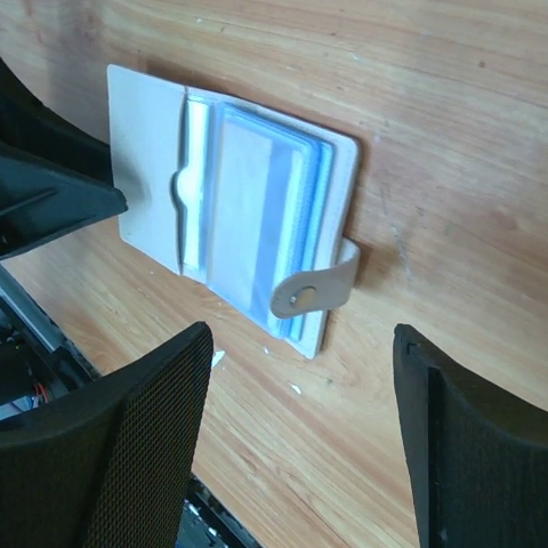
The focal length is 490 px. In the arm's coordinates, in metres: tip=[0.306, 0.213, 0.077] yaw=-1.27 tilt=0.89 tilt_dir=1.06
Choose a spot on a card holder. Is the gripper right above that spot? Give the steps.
Card holder: at (234, 174)
Spot straight below the gripper: (406, 290)
Gap right in the picture ≈ -0.088 m
Gap up in the picture ≈ 0.042 m
Picture right, in the arm's axes = (cos(yaw), sin(yaw)) = (cos(-1.27), sin(-1.27)) = (0.296, -0.955)
Picture up, in the arm's axes = (-sin(yaw), cos(yaw)) = (0.955, 0.296)
Move = gap right * picture right + gap up * picture up = -0.088 * (0.296, -0.955) + 0.042 * (0.955, 0.296) = (0.014, 0.096) m
Target = tip + move = (0.306, 0.213) + (0.014, 0.096) = (0.320, 0.309) m
Distance to move = sqrt(0.014^2 + 0.096^2) = 0.097 m
Lined up (within 0.02 m)? 0.097 >= 0.02, so no
